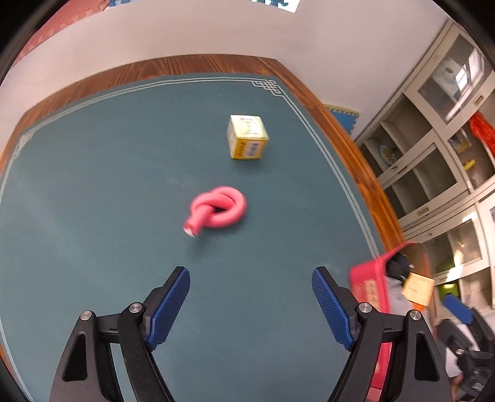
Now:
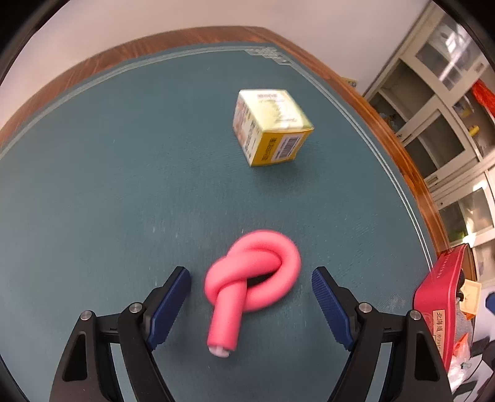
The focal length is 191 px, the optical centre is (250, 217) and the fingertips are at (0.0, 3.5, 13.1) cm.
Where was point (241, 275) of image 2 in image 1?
[209, 202]
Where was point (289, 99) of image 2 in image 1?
[259, 121]
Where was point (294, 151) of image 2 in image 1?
[259, 152]
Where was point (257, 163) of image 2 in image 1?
[236, 157]
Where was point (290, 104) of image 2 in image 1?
[258, 125]
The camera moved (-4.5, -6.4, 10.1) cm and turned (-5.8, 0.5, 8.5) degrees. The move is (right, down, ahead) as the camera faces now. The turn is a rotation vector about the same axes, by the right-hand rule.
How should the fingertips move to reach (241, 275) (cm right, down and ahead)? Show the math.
In image 1: (209, 202)
Lens distortion: small
Without the rotation = (209, 202) rotated by (5.8, -0.5, -8.5) degrees = (204, 189)
Shift in y = 189 - 275 = -86 px
Pixels from centre = 189 - 217 = -28 px
Depth = (focal length * move down - pixels from centre * move ahead) / shift = (191 * (-6.4) - (-28) * 10.1) / (-86) = (-1222.4 - (-282.8)) / (-86) = -939.6 / (-86) = 10.9 cm
Right of the camera: about -0.5 cm
Down from the camera: about 3.5 cm
Offset = (right, down, depth) - fingertips = (-0.5, 3.5, 10.9) - (0.0, 3.5, 13.1) = (-0.5, 0.0, -2.2) cm
Between the fingers? yes
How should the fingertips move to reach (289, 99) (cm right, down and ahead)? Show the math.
In image 1: (259, 121)
Lens distortion: too large to triangulate
Depth by eye: about 14.0 cm
Right of the camera: about 3.4 cm
Down from the camera: about -10.2 cm
Offset = (right, down, depth) - fingertips = (3.4, -10.2, 14.0) - (0.0, 3.5, 13.1) = (3.4, -13.7, 0.9) cm
Between the fingers? no
